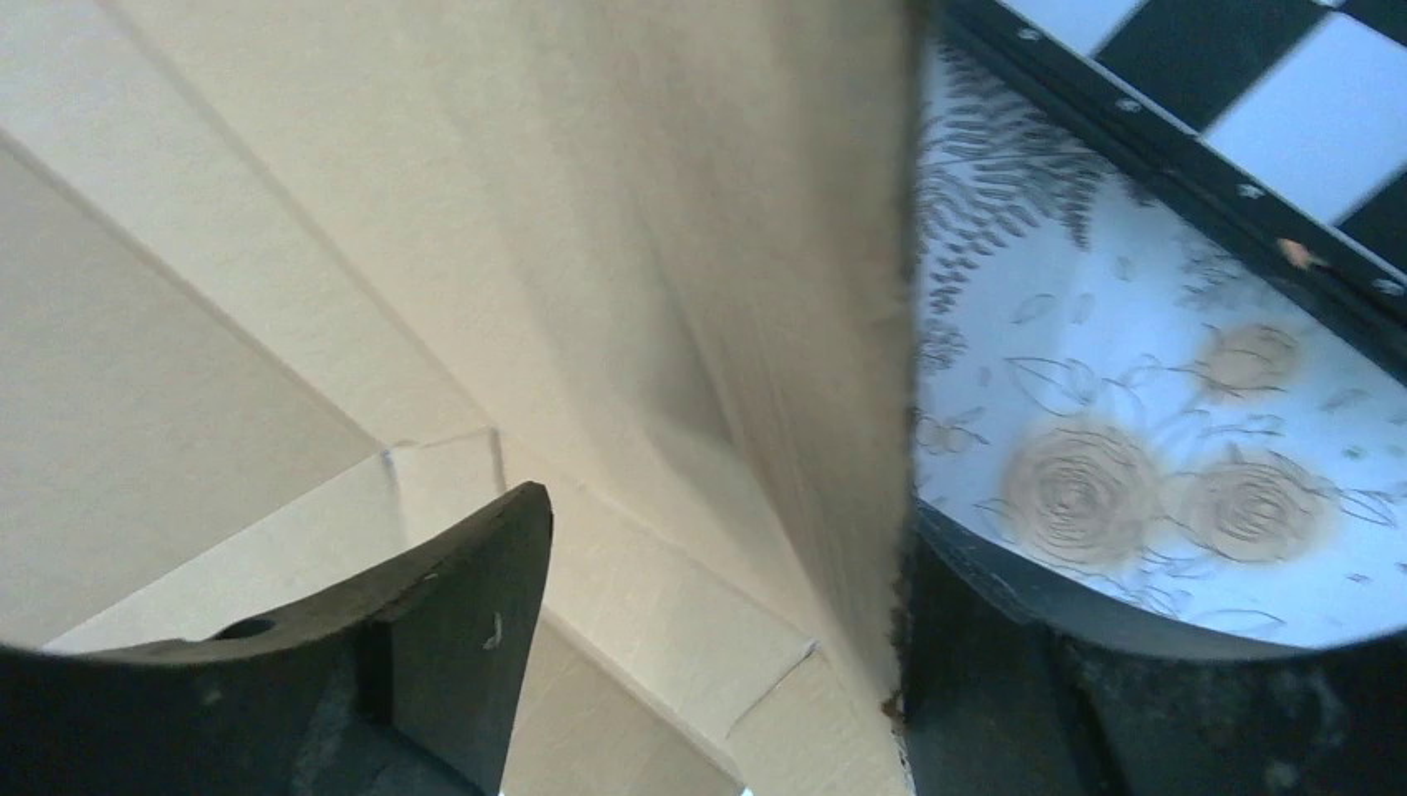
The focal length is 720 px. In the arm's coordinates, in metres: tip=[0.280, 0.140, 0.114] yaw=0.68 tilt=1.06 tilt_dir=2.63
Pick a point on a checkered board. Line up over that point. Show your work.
Checkered board: at (1248, 90)
Where the gripper would land: (888, 480)
Error right in the picture ≈ 0.101 m
Error up in the picture ≈ 0.096 m
Picture right, in the arm's axes = (cos(yaw), sin(yaw)) = (cos(0.68), sin(0.68)) = (0.778, 0.629)
Picture up, in the arm's axes = (-sin(yaw), cos(yaw)) = (-0.629, 0.778)
Move = error right * picture right + error up * picture up = 0.101 * (0.778, 0.629) + 0.096 * (-0.629, 0.778) = (0.018, 0.138) m
Target = tip + move = (0.280, 0.140) + (0.018, 0.138) = (0.298, 0.278) m
Distance to move = sqrt(0.018^2 + 0.138^2) = 0.139 m
Lined up already (within 0.02 m)? 0.139 >= 0.02, so no
